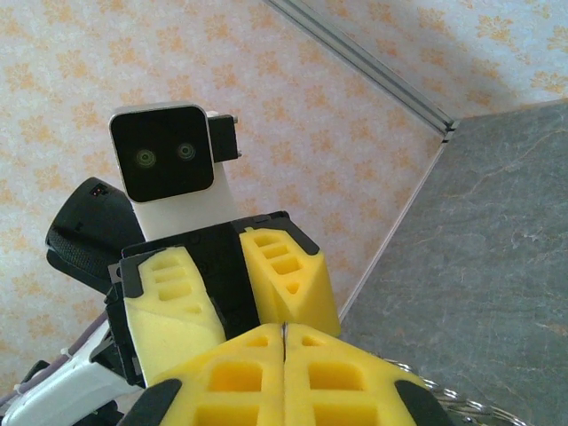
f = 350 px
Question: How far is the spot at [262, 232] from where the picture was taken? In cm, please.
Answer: 15.7 cm

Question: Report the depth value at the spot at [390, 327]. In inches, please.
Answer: 23.4 in

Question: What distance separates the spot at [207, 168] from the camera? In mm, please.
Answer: 172 mm

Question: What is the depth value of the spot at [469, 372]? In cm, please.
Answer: 43.0 cm

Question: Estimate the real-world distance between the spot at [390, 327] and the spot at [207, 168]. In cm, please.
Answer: 52.5 cm

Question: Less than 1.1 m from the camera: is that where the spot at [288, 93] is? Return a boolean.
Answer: true

